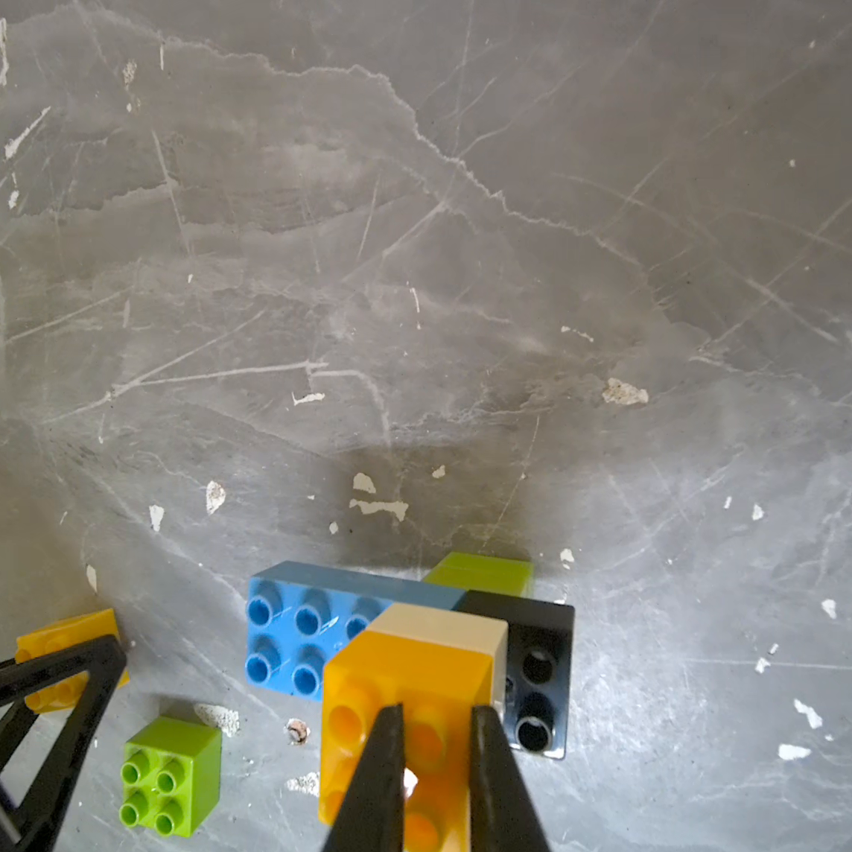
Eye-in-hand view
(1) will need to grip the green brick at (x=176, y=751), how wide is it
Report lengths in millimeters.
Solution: 37 millimeters
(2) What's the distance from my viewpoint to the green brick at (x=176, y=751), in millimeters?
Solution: 188 millimeters
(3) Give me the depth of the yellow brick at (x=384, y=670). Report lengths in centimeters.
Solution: 8.9 centimeters
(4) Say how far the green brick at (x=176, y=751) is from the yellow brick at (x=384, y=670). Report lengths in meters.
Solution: 0.150 meters
